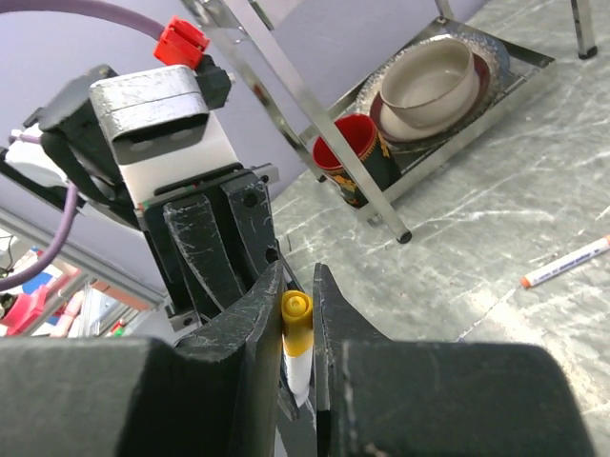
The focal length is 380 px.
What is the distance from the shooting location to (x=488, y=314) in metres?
0.424

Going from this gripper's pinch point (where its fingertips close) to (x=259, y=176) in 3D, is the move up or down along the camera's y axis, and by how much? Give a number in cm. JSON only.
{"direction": "up", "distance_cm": 4.7}

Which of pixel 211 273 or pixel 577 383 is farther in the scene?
pixel 577 383

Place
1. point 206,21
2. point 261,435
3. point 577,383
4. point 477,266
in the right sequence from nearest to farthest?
point 261,435 < point 577,383 < point 477,266 < point 206,21

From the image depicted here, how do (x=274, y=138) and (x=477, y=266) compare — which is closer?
(x=477, y=266)

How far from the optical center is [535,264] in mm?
426

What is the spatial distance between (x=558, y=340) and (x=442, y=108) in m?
0.343

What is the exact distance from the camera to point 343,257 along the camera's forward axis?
0.608 m

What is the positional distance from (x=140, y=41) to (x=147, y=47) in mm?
13

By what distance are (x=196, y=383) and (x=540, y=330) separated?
0.430 metres

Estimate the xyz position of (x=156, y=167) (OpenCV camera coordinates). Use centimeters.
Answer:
(-7.7, -3.0, 18.6)

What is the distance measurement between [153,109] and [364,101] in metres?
0.629

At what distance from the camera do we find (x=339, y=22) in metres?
0.735

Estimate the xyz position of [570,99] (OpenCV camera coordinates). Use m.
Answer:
(0.368, -0.182, 0.528)

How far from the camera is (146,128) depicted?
149mm

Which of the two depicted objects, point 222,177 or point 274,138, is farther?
point 274,138

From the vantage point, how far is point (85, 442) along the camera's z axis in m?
0.029

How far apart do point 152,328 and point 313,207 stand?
0.441 m

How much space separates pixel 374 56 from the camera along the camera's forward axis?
31.29 inches

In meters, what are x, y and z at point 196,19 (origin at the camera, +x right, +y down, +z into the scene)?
(-0.154, -0.277, 0.496)

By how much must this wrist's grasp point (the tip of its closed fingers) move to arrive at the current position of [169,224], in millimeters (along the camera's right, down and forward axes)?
(-63, -20, 29)

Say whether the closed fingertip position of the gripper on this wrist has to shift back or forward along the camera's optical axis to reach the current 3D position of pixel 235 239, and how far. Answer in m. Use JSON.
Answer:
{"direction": "forward", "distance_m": 0.049}

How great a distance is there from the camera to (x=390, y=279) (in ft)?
1.737

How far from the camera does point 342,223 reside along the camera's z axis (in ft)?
2.154

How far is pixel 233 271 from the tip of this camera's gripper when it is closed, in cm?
5.6

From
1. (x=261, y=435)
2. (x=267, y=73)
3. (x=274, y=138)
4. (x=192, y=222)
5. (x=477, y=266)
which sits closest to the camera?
(x=261, y=435)

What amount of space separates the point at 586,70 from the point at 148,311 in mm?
944
